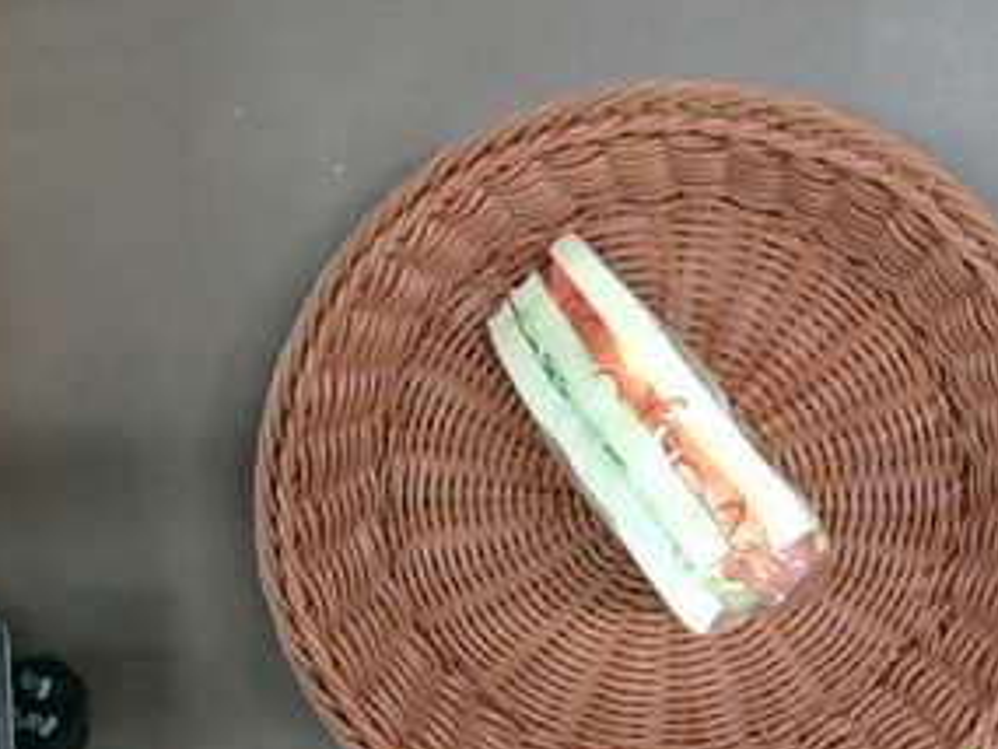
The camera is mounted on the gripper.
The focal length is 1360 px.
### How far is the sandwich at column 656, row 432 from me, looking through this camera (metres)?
~0.439 metres.

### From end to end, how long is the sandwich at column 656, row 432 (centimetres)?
~14.3 centimetres.

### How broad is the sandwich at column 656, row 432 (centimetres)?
~5.4 centimetres.

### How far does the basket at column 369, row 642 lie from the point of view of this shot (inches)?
~19.7 inches.

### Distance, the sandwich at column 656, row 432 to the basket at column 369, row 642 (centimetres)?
~14.0 centimetres.

